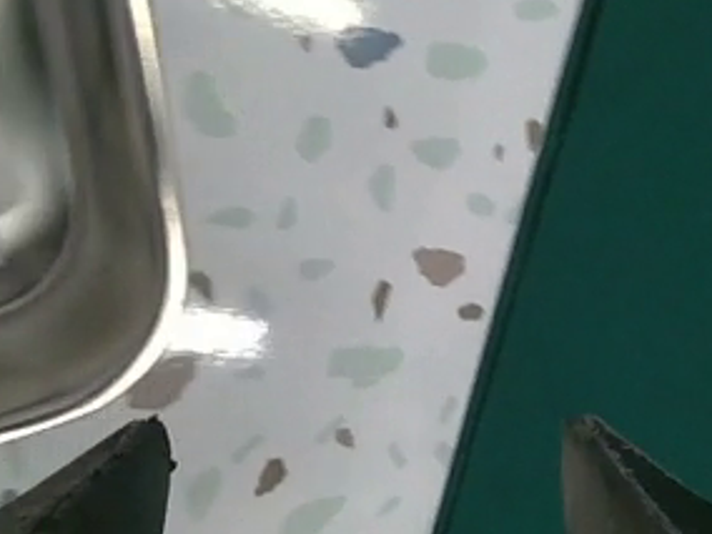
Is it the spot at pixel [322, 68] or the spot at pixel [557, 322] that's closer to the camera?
the spot at pixel [322, 68]

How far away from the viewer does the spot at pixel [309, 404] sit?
29 cm

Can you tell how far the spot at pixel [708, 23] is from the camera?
32 cm

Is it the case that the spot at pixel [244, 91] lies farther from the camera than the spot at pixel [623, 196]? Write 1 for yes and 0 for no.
0

